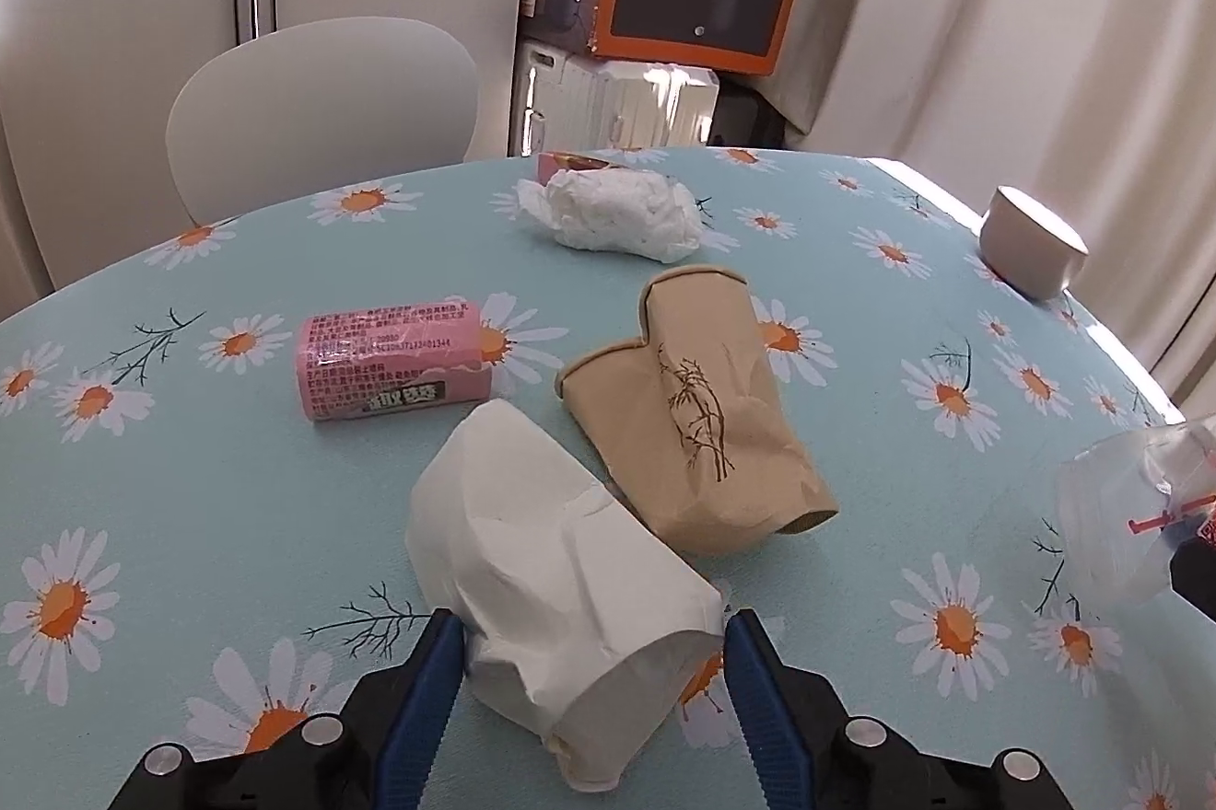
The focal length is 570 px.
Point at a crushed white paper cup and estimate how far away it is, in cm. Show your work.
Pixel: (555, 561)
Opposite edges: (468, 679), (627, 510)
Apparent size = √((627 − 468)² + (679 − 510)²) = 232 px
Actual size ≈ 4.9 cm
Depth = focal length × actual size ÷ apparent size = 570 × 4.9 ÷ 232 = 12.0 cm
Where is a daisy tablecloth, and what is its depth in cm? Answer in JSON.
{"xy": [132, 479], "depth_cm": 15.3}
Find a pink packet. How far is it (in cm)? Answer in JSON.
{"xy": [390, 364], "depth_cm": 16.5}
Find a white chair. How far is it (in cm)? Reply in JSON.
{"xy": [325, 101], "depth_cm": 50.8}
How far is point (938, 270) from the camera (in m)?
0.340
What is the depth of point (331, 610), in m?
0.141
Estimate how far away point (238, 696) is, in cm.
12.1
